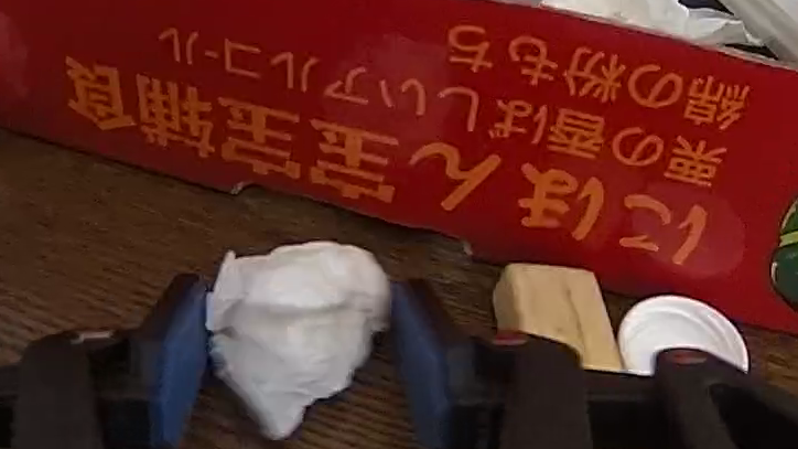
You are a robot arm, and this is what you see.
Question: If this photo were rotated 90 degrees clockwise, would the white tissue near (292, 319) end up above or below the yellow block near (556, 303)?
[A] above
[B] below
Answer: A

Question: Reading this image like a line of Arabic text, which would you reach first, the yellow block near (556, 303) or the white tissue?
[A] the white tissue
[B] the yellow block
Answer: B

